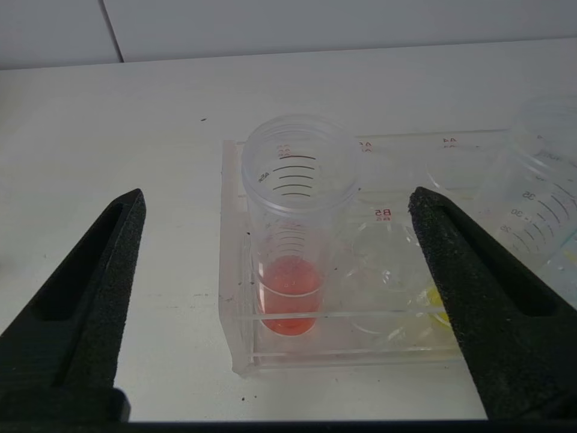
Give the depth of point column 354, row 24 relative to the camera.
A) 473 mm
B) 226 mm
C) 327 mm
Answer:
C
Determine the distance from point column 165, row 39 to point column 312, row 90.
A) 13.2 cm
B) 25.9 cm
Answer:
A
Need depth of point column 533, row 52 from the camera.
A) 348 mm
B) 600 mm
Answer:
A
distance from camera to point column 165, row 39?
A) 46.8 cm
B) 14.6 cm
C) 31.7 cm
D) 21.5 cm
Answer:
C
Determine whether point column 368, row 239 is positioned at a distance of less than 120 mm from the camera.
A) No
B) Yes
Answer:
A
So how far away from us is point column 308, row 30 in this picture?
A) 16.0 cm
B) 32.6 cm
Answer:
B
